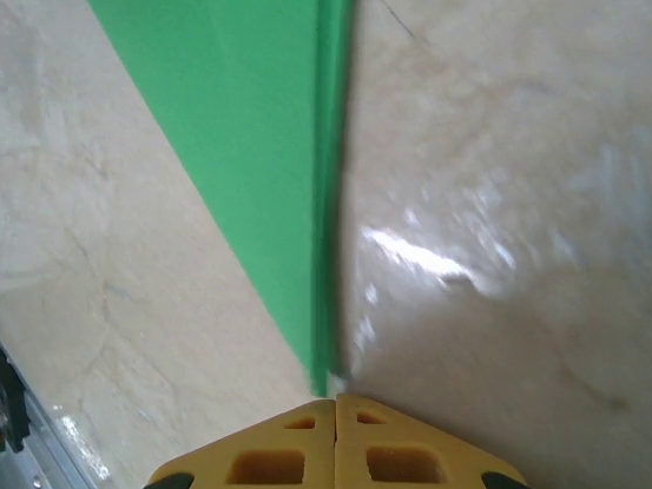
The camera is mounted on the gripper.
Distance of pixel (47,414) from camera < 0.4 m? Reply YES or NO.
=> YES
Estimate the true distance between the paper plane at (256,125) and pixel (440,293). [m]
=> 0.047 m
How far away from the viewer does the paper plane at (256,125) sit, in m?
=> 0.090 m
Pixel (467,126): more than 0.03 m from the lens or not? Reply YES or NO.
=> YES
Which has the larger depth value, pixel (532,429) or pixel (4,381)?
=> pixel (4,381)
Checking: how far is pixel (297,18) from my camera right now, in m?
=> 0.076 m
